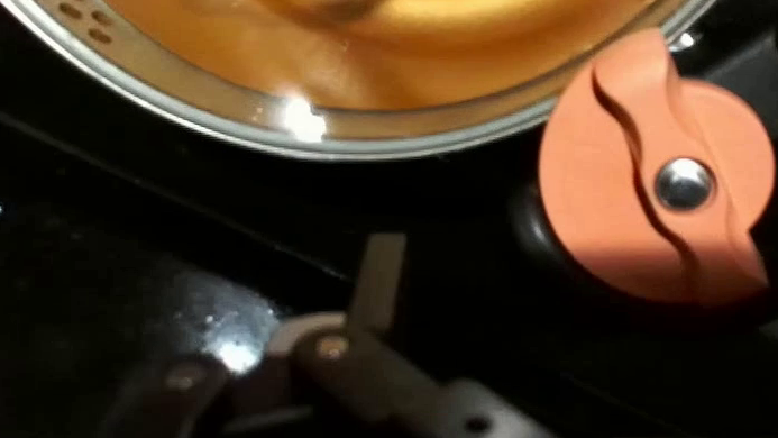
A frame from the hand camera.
Pushing the orange-pink seal from its right side in the image, would it travel toward the edge or the middle of the photo?
=> The middle
Sorting detections by x descending, would the orange-pink seal come before or after an object sitting exactly at the image centre?
=> Before
